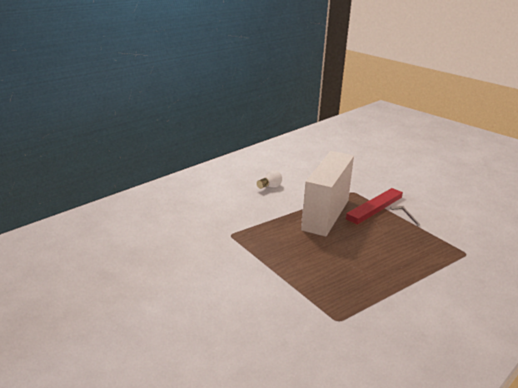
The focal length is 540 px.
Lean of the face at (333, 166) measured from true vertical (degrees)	90
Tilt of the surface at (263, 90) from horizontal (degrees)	90
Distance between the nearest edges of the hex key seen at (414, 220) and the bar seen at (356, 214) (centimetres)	0.7
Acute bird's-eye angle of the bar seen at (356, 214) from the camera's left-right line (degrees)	46
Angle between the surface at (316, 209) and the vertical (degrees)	0
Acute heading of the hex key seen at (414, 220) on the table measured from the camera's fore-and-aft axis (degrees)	14
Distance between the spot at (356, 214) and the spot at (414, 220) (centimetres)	9.8
